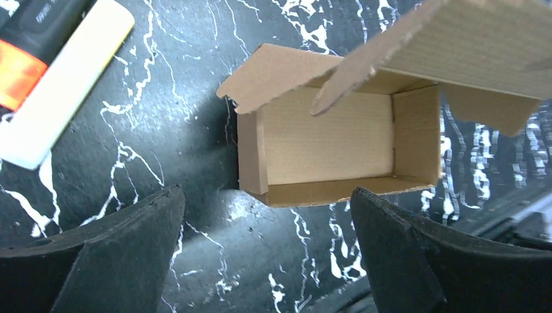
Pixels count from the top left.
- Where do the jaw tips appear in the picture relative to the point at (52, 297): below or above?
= Above.
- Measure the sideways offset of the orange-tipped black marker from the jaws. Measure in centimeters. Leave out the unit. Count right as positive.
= -13.5
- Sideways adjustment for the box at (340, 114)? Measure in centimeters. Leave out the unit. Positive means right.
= 6.8
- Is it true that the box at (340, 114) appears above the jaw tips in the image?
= Yes.
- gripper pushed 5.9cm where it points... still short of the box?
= Yes.
